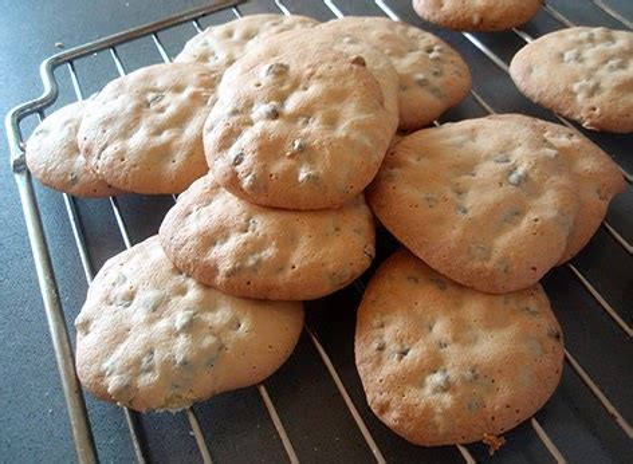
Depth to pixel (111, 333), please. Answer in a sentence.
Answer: The camera is separated from pixel (111, 333) by 31.9 centimetres.
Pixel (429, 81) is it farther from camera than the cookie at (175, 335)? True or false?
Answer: True
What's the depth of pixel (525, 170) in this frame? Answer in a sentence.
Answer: Looking through the camera, pixel (525, 170) is about 32.5 centimetres away.
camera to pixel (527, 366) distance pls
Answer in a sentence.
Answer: Relative to the camera, pixel (527, 366) sits at a depth of 30.1 centimetres.
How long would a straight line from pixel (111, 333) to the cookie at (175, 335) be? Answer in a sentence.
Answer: Pixel (111, 333) and the cookie at (175, 335) sit about 2.3 centimetres from each other.
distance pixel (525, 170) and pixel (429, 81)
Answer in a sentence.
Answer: A string stretched from pixel (525, 170) to pixel (429, 81) would measure 6.5 centimetres.
